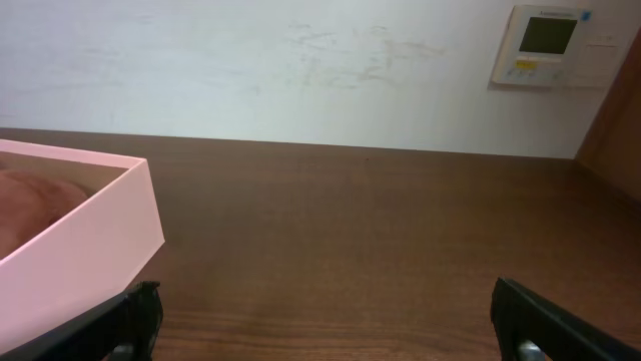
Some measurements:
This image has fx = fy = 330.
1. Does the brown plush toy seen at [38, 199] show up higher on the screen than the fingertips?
Yes.
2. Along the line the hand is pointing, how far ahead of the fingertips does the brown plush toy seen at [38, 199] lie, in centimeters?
18.5 cm in the pointing direction.
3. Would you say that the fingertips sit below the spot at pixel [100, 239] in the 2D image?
Yes.
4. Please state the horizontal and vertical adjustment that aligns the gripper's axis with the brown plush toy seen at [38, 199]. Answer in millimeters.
Shift 255 mm to the left and 67 mm down.
